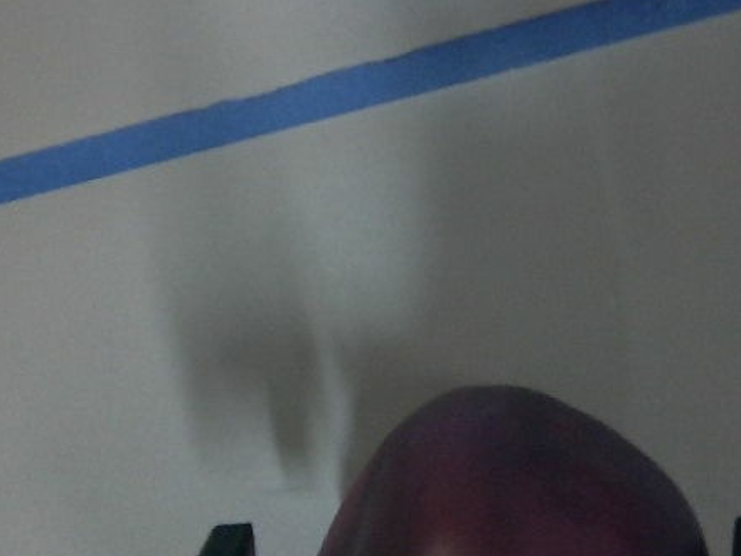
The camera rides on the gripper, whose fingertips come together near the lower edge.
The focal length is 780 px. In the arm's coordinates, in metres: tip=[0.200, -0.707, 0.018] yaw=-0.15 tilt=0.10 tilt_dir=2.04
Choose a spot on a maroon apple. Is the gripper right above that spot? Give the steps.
Maroon apple: at (509, 506)
Going straight down, the gripper lands at: (489, 537)
Gap right in the image: about 0.004 m
Gap up in the image: about 0.013 m
Image right, in the arm's axes = (cos(yaw), sin(yaw)) = (cos(-0.15), sin(-0.15)) = (0.989, -0.149)
Image up, in the arm's axes = (-sin(yaw), cos(yaw)) = (0.149, 0.989)
Move = gap right * image right + gap up * image up = 0.004 * (0.989, -0.149) + 0.013 * (0.149, 0.989) = (0.006, 0.012) m
New position = tip + move = (0.200, -0.707) + (0.006, 0.012) = (0.206, -0.695) m
Length of the move = sqrt(0.006^2 + 0.012^2) = 0.013 m
Lined up (within 0.02 m)? 0.013 < 0.02, so yes
